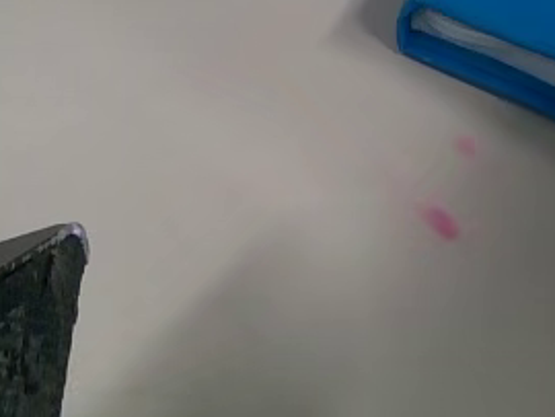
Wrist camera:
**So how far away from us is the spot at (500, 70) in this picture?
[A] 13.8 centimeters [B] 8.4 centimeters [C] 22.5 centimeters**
C

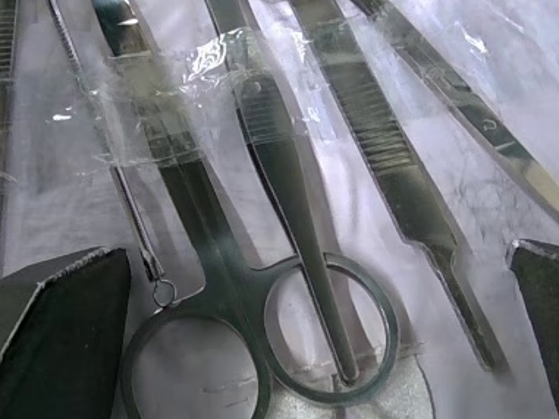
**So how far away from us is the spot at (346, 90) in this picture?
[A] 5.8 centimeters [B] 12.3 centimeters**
B

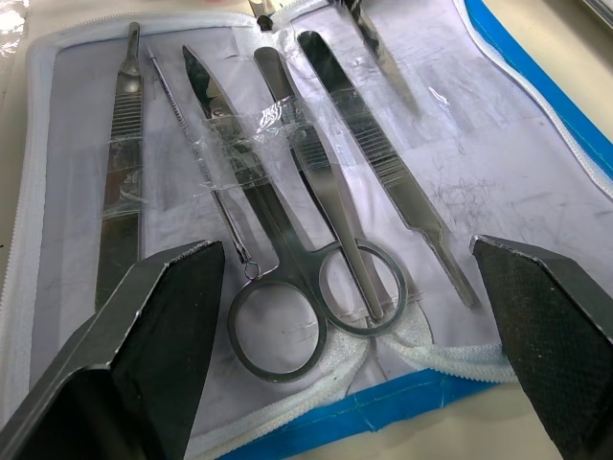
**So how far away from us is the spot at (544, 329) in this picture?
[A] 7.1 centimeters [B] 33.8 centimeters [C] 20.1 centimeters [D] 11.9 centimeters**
A

